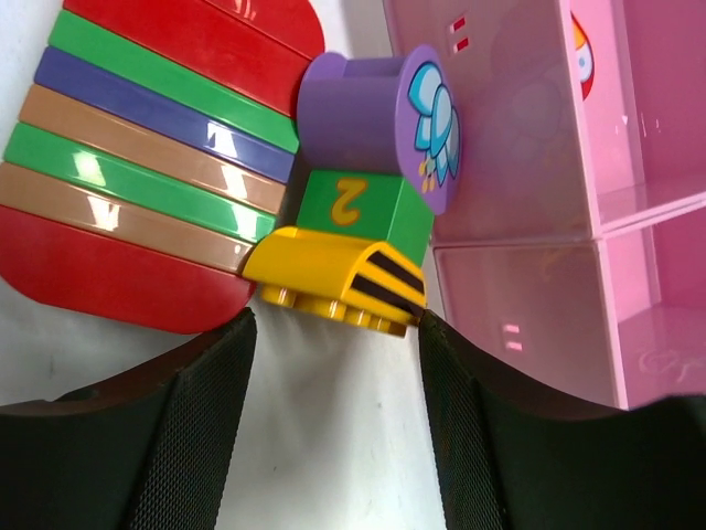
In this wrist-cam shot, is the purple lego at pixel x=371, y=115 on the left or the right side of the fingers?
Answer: right
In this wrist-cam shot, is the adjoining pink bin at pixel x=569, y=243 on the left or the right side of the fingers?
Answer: right
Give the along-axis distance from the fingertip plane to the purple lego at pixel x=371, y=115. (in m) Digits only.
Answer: 0.023
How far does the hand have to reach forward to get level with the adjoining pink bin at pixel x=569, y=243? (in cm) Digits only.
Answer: 0.7
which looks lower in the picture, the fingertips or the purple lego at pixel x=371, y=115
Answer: the fingertips
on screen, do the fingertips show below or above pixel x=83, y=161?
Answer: below
